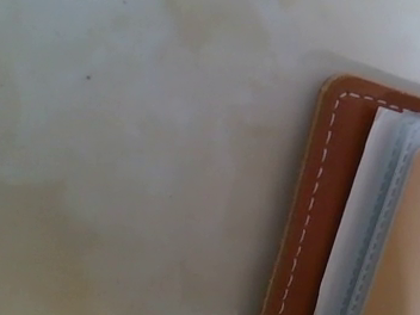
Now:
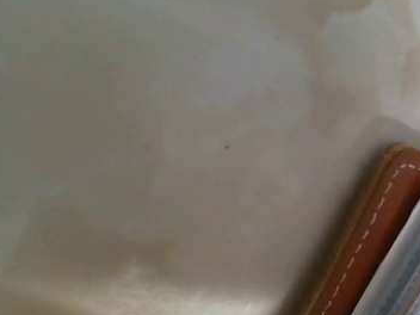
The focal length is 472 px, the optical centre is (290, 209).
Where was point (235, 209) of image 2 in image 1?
[122, 145]
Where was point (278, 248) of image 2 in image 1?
[188, 187]
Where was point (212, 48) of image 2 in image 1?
out of view
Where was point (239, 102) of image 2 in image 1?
[87, 27]
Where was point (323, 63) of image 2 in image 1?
out of view
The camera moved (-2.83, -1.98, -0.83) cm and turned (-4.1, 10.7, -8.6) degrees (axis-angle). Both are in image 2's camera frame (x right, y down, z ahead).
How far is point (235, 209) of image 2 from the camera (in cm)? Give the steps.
Same point in image 1: (122, 145)
Lens distortion: small
With the camera's turn undone = (122, 145) rotated by (4.1, -10.7, 8.6) degrees = (27, 69)
Parallax in x = 27 − 235 = -208 px
Pixels from centre = 27 − 290 = -263 px
Depth = (focal length × move right − pixels from centre × move ahead) ÷ parallax = (472 × (-2.83) − (-263) × (-0.83)) ÷ (-208) = (-1335.76 − 218.29) ÷ (-208) = -1554.05 ÷ (-208) = 7.5 cm
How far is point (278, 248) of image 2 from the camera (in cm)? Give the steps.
Same point in image 1: (188, 187)
Lens distortion: small
With the camera's turn undone = (188, 187) rotated by (4.1, -10.7, 8.6) degrees = (97, 128)
Parallax in x = 97 − 278 = -181 px
Pixels from centre = 97 − 290 = -193 px
Depth = (focal length × move right − pixels from centre × move ahead) ÷ parallax = (472 × (-2.83) − (-193) × (-0.83)) ÷ (-181) = (-1335.76 − 160.19) ÷ (-181) = -1495.95 ÷ (-181) = 8.3 cm
